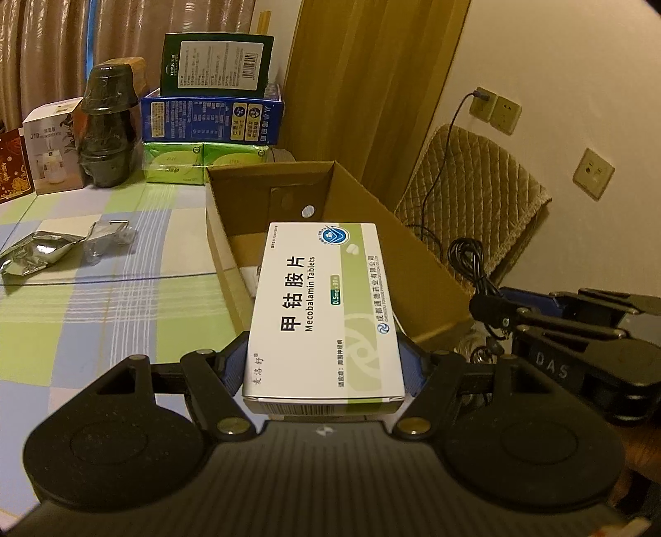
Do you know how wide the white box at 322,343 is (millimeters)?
67 millimeters.
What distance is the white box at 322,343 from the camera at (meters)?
0.134 meters.
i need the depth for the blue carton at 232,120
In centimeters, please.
51.5 centimeters.
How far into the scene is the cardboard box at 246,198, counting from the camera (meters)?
0.456 meters.
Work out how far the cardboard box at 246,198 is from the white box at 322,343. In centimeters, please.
36.8 centimeters.
